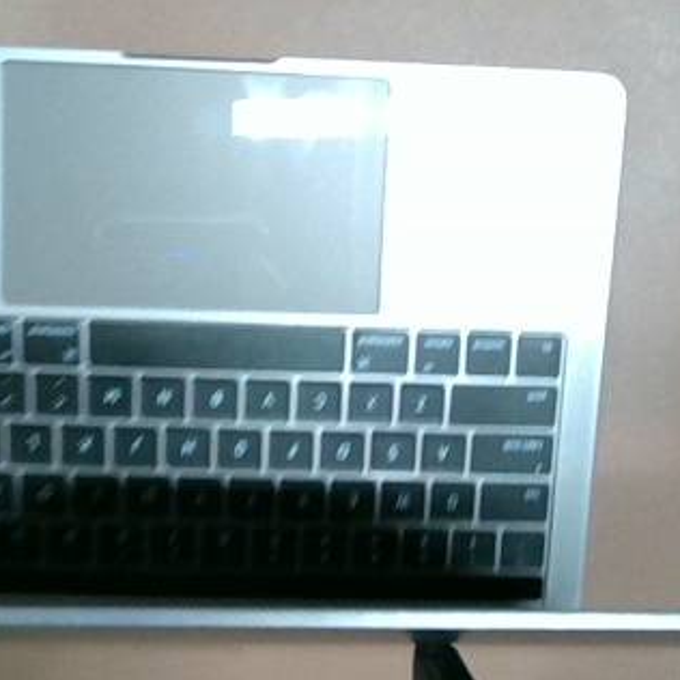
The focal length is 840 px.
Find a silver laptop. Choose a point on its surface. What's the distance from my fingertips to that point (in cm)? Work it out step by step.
Where the fingertips would meet: at (171, 664), depth ≈ 16.4 cm
Silver laptop: at (147, 330), depth ≈ 29.8 cm
Forward = object depth − fingertip depth = 29.8 − 16.4 = 13.4 cm
Right of the fingertips ≈ -1.7 cm
Down from the fingertips ≈ -6.9 cm
Total distance = √(forward² + right² + down²) = √(13.4² + (-1.7)² + (-6.9)²) = 15.2 cm
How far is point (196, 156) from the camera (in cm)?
29.1
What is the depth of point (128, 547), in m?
0.307
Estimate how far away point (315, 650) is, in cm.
32.3
